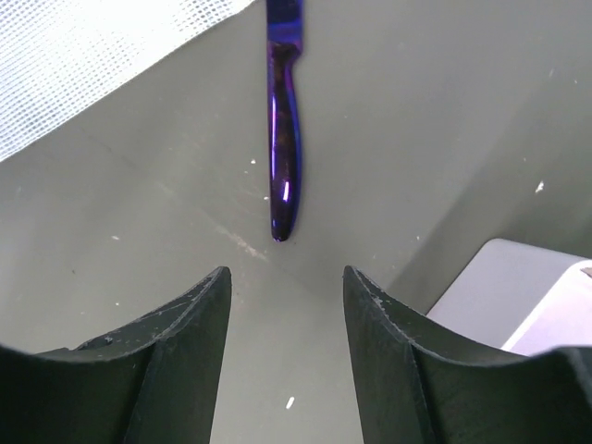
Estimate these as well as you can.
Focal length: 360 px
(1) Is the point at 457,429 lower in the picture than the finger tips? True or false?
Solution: True.
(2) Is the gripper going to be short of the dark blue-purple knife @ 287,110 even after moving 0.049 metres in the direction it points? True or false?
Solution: True.
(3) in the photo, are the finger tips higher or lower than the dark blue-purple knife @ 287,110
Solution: Lower.
